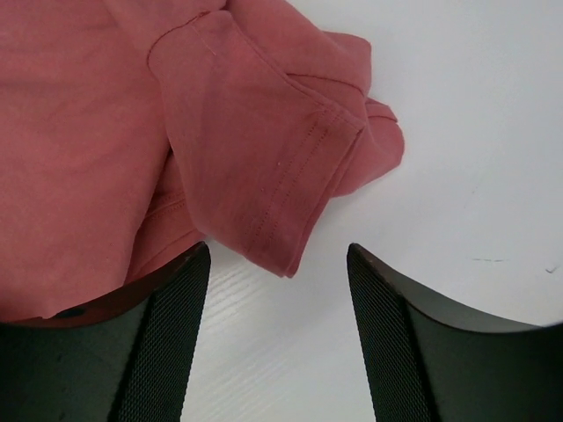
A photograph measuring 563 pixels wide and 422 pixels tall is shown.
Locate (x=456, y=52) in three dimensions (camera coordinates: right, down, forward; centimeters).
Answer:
(12.1, -11.1, 23.9)

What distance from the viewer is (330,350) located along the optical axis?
236 millimetres

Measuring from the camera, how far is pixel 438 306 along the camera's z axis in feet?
0.275

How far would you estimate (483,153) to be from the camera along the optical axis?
10.03 inches

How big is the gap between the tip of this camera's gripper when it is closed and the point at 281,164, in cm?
4.6

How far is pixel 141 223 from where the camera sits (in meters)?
0.175

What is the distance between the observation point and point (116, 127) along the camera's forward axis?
182mm

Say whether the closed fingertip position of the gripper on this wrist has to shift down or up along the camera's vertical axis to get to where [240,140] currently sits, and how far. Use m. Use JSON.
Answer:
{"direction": "up", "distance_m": 0.052}

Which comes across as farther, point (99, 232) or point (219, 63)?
point (99, 232)

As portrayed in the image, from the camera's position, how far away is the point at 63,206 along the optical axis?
0.179 meters

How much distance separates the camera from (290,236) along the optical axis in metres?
0.174

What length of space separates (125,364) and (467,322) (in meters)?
0.071

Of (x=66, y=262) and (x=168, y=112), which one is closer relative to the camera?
(x=168, y=112)

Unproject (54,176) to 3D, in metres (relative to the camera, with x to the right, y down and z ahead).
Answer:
(-0.118, -0.018, 0.177)

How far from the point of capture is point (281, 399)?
23.0 centimetres

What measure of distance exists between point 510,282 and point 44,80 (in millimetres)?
345

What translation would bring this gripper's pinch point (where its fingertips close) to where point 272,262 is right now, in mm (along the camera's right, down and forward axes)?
(-3, 8, 27)

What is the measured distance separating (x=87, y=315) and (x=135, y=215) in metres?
0.105

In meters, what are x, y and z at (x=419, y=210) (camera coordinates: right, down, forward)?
(0.097, 0.000, 0.244)

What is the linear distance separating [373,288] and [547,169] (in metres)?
0.258

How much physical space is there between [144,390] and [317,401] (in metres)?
0.192

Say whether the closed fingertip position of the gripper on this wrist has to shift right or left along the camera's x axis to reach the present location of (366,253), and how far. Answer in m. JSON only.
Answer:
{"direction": "right", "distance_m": 0.035}

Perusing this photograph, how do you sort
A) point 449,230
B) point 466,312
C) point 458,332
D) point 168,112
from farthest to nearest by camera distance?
point 449,230 → point 168,112 → point 466,312 → point 458,332

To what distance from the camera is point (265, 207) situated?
0.560 ft

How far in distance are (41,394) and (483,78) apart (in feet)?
0.967

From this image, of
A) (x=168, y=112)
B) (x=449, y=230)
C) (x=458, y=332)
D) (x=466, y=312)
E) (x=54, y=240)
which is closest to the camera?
(x=458, y=332)

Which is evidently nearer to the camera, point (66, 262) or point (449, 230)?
point (66, 262)
